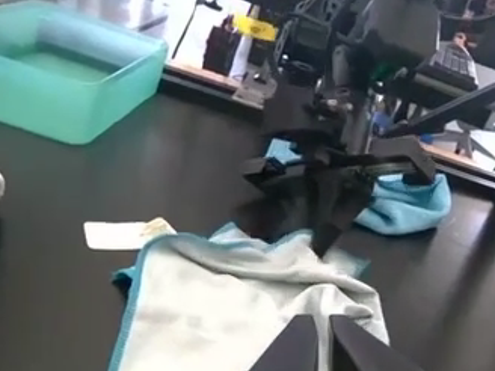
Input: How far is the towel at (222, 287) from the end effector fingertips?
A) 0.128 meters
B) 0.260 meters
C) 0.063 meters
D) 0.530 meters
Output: B
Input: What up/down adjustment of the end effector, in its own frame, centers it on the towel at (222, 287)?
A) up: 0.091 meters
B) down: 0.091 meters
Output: B
